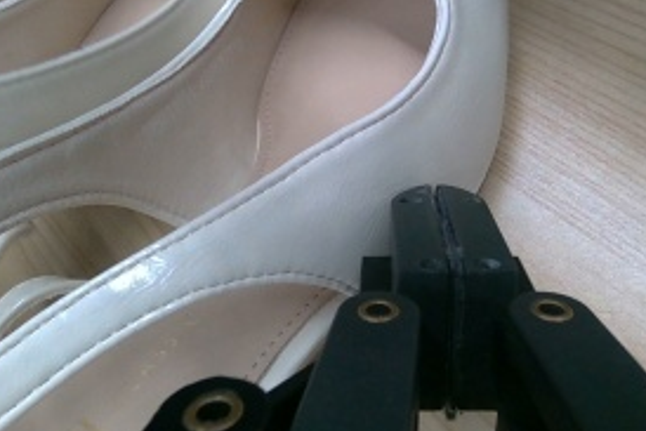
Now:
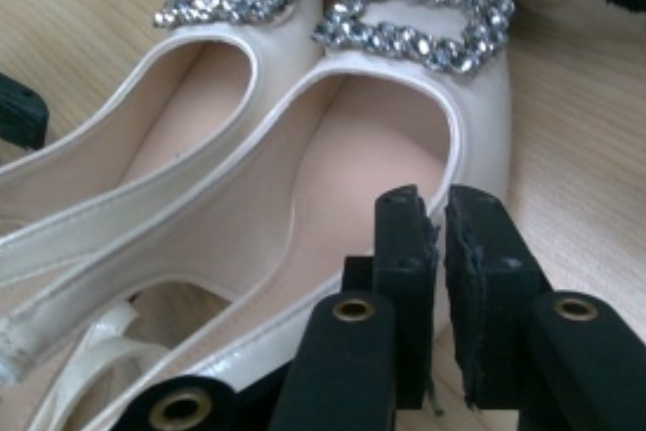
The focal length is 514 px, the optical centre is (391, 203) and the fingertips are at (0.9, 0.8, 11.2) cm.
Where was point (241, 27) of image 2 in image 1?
out of view
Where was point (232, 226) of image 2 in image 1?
[187, 140]
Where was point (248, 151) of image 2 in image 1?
[195, 55]
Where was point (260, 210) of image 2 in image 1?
[218, 126]
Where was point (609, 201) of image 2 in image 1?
[618, 96]
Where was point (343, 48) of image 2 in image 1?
out of view
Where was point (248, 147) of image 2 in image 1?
[195, 49]
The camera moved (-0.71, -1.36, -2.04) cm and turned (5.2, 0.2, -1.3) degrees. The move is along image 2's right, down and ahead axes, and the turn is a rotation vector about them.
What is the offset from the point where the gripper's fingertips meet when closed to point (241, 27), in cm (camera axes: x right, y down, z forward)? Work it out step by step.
Match in image 1: out of view, so can't triangulate
Depth ≈ 17.0 cm
Right of the camera = (x − centre x) × depth ÷ focal length = (241 − 391) × 17.0 ÷ 514 = -5.0 cm
Down from the camera = (y − centre y) × depth ÷ focal length = (27 − 203) × 17.0 ÷ 514 = -5.8 cm
Offset = (right, down, depth) − fingertips = (-5.0, -5.8, 17.0) − (0.9, 0.8, 11.2) = (-5.9, -6.6, 5.8) cm
Between the fingers? no
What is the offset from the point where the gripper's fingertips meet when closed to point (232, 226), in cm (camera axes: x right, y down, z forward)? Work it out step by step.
Match in image 1: (187, 140)
Lens distortion: small
Corrected for the turn = (187, 140) rotated by (-5.2, -0.2, 1.3) degrees = (187, 182)
Parallax in x = 187 − 232 = -45 px
Pixels from centre = 187 − 391 = -204 px
Depth = (focal length × move right − pixels from centre × move ahead) ÷ parallax = (514 × (-0.71) − (-204) × (-2.04)) ÷ (-45) = (-364.94 − 416.16) ÷ (-45) = -781.1 ÷ (-45) = 17.4 cm
Right of the camera = (x − centre x) × depth ÷ focal length = (232 − 391) × 17.4 ÷ 514 = -5.4 cm
Down from the camera = (y − centre y) × depth ÷ focal length = (226 − 203) × 17.4 ÷ 514 = 0.8 cm
Offset = (right, down, depth) − fingertips = (-5.4, 0.8, 17.4) − (0.9, 0.8, 11.2) = (-6.3, 0.0, 6.2) cm
Between the fingers? no
